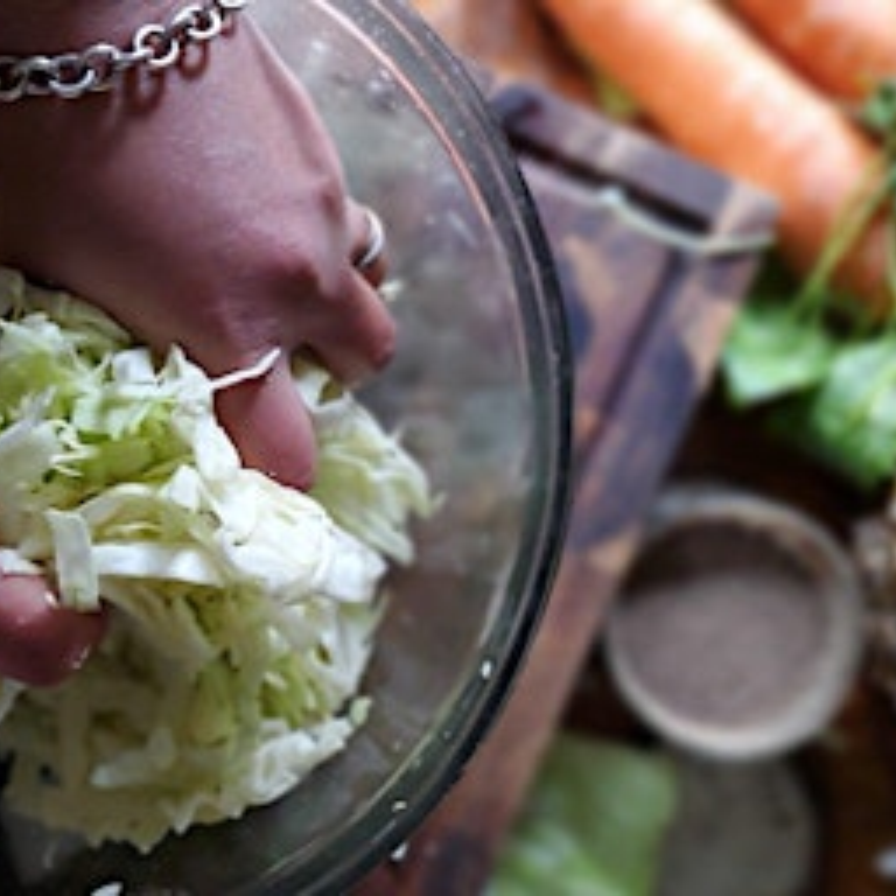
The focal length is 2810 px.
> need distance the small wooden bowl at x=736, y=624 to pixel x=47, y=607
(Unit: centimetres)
I'd say 37.7 cm.
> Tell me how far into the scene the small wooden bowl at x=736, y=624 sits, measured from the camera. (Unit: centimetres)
The depth is 94.7 cm.
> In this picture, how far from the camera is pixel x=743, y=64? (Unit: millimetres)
It's 978 mm away.
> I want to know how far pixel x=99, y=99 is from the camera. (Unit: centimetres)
Roughly 61.9 cm.
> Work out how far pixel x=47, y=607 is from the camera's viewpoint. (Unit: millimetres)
Approximately 628 mm.
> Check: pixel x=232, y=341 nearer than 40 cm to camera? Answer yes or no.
no
